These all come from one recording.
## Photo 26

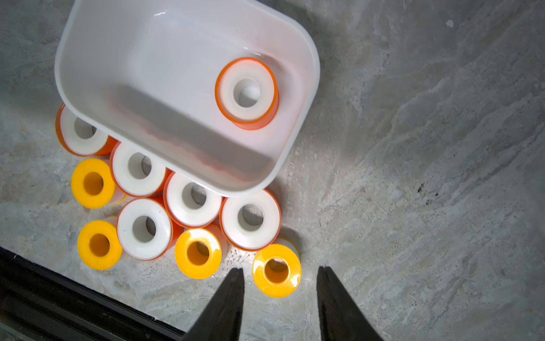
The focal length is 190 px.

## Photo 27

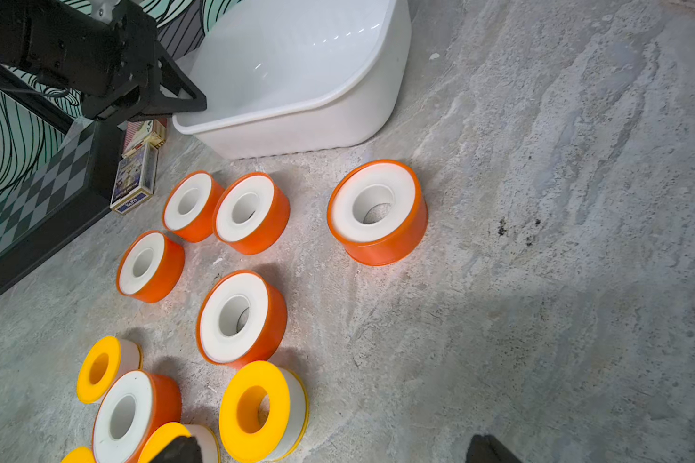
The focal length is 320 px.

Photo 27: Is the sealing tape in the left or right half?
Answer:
left
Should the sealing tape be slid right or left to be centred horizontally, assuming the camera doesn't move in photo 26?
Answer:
right
